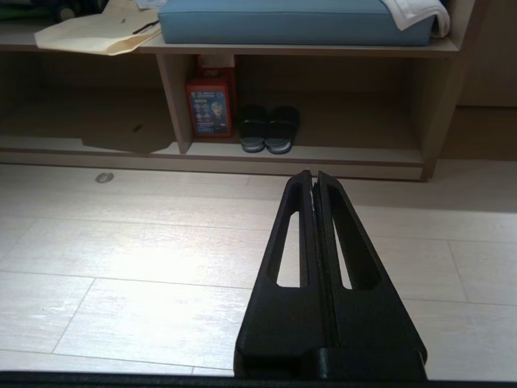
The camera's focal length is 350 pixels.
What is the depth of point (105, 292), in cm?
86.7
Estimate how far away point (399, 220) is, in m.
1.036
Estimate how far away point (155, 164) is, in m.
1.204
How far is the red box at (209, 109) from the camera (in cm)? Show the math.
Actual span ≈ 19.7 cm
Edges: (206, 78), (212, 137)
Span in the image = sqrt((212 - 206)^2 + (137 - 78)^2) = 59 px
Distance = focal length * actual span / span in the image = 350 * 19.7 / 59 = 116.9 cm
